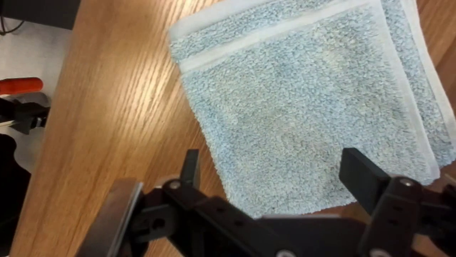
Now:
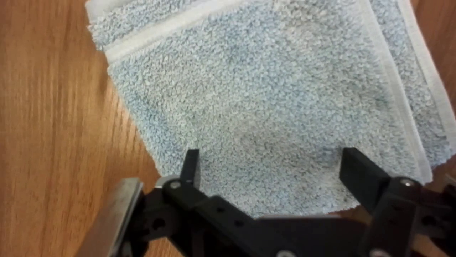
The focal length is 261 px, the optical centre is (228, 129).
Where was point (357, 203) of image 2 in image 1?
hidden
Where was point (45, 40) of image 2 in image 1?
[132, 52]
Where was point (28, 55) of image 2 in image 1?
[115, 61]
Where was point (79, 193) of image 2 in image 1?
[125, 175]
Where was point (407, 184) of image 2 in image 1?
on the gripper
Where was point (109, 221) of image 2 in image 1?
on the gripper
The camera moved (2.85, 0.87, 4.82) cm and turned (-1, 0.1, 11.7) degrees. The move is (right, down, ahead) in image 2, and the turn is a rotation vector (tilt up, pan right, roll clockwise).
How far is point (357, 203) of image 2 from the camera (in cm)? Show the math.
Same point in image 1: hidden, so can't triangulate
Depth: about 18.4 cm
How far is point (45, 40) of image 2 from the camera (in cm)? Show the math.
Same point in image 1: (132, 52)
Lens distortion: small
Without the rotation = (132, 52) rotated by (1, -0.1, -11.7) degrees = (117, 68)
Shift in x = 117 - 45 = 72 px
Pixels from centre = 117 - 228 = -111 px
Depth = (focal length * move right - pixels from centre * move ahead) / shift = (261 * 2.85 - (-111) * 4.82) / 72 = (743.85 - (-535.02)) / 72 = 1278.87 / 72 = 17.8 cm
